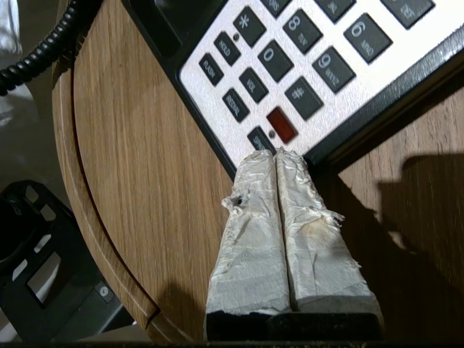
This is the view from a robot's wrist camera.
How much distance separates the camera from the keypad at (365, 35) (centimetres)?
10.9
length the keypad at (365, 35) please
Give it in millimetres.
15
